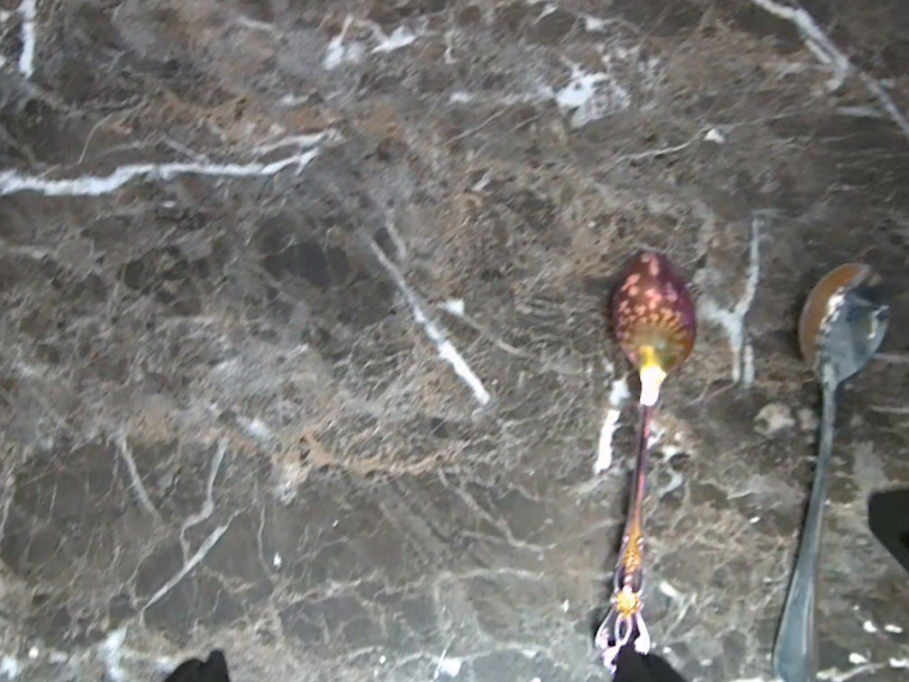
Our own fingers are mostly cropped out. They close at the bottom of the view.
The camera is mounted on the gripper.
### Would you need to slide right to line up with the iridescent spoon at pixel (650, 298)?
yes

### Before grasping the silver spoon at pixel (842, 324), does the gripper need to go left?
no

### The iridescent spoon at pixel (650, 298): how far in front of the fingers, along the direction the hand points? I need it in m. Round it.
0.17

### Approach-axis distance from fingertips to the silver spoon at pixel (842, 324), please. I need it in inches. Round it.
7

